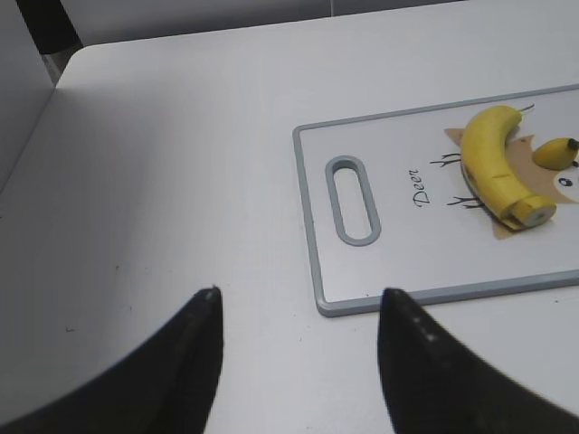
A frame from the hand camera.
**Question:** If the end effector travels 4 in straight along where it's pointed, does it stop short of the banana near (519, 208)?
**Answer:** yes

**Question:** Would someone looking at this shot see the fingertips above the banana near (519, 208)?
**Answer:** no

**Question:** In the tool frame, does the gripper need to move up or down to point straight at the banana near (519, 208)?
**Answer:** down

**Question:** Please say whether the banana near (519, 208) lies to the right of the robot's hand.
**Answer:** yes

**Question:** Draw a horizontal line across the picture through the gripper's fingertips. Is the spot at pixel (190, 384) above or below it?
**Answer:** below

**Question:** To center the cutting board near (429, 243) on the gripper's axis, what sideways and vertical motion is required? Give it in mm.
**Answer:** 113 mm to the right, 93 mm down

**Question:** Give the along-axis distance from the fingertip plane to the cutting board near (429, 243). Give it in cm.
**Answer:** approximately 24.4 cm

